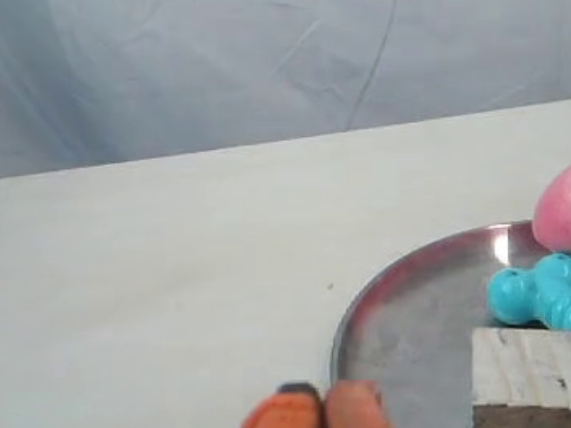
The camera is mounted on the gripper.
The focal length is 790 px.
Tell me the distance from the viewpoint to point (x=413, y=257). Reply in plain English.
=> From the lens, point (x=413, y=257) is about 48.1 cm away.
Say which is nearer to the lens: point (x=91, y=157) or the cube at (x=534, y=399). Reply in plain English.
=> Of point (x=91, y=157) and the cube at (x=534, y=399), the shallower in depth is the cube at (x=534, y=399).
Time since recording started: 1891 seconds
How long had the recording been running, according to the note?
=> The recording had been running for 1891 seconds.
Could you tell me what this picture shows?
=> A round metal tray holding a pink rounded object, a shiny turquoise object and a pale block sits on a whitish table in front of a bluish-grey sheet, with blurry orange gripper tips at the bottom.
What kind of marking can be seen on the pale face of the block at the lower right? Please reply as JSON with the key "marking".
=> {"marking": "thin dark streaks"}
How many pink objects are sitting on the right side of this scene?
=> There is one pink object.
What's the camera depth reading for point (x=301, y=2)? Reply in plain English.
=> The estimated depth of point (x=301, y=2) from the camera is 80.5 cm.
